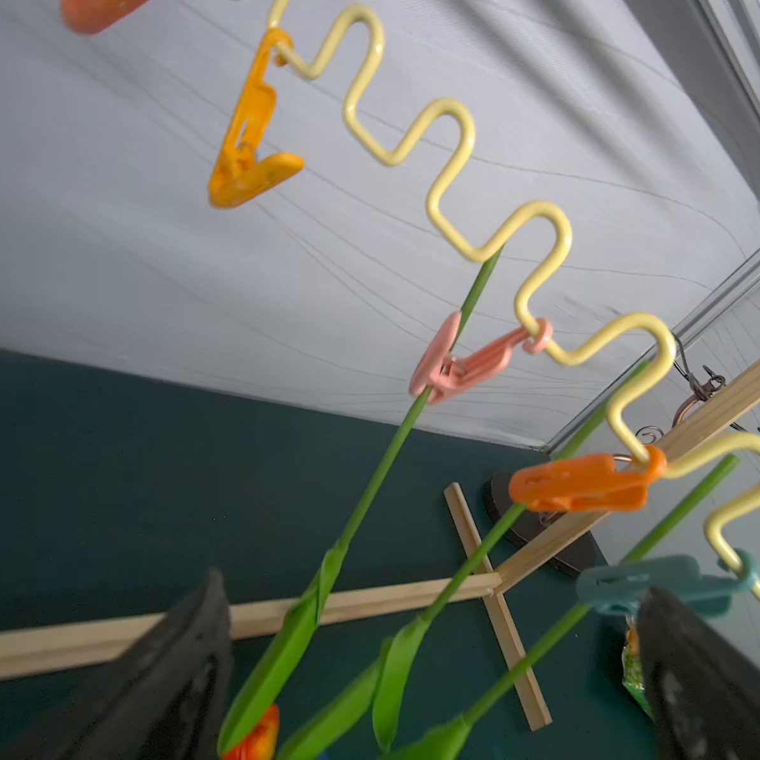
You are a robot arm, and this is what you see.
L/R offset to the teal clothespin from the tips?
right: 7.7 centimeters
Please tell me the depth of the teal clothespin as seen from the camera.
around 14.6 centimeters
